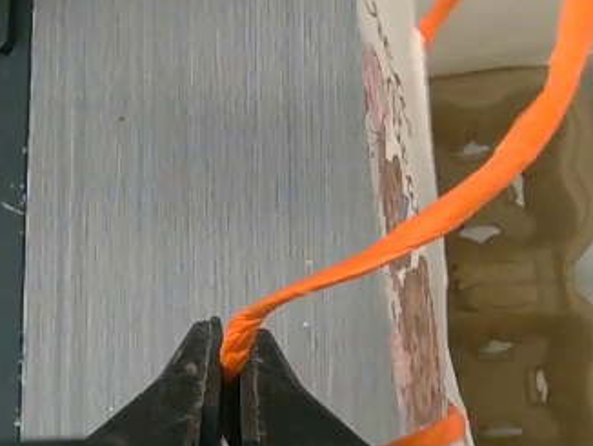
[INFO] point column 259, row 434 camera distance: 8.8 cm
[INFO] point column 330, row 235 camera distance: 40.5 cm
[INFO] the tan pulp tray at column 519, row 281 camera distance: 34.5 cm
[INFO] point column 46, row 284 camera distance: 42.3 cm
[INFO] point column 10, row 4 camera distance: 44.2 cm
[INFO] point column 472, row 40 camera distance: 32.4 cm
